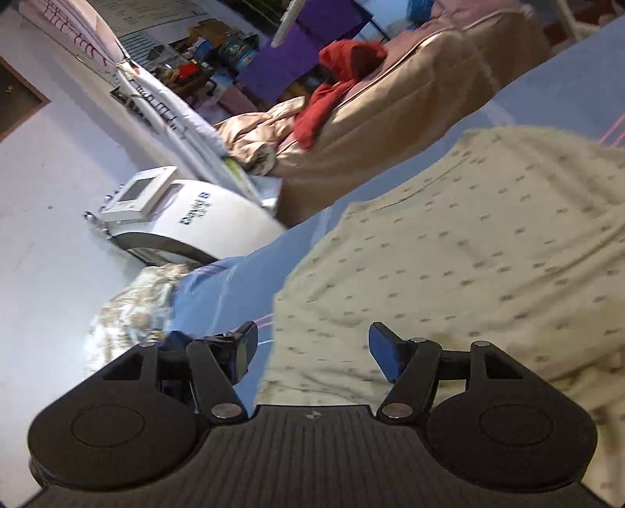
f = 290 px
depth from camera for the spot at pixel (420, 323)
Give it in centimetres. Return JSON.
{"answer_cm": 25.1}
The spot at pixel (254, 194) is how far from the camera, in centimetres? Return JSON.
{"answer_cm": 123.6}
Please tell me the depth of the spot at pixel (488, 369) as seen from the camera. Give it in centimetres. Return JSON.
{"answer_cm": 7.3}
what depth is the spot at pixel (451, 458) at
Give it in centimetres. Return JSON.
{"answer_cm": 4.0}
how far away is the spot at pixel (265, 27) from the camera in this shot
Give it in centimetres. Return JSON.
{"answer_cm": 244.5}
Estimate, in the real 3D scene, the distance from the spot at pixel (254, 194) to the spot at pixel (259, 72). Give it in centimetres. Return JSON.
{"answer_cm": 115.9}
What distance separates the spot at pixel (265, 27) from the spot at pixel (488, 369), in centimetres? Return JSON.
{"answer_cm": 354.1}
Depth to the spot at pixel (259, 72), please. Give it in centimetres. Return JSON.
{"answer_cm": 174.3}
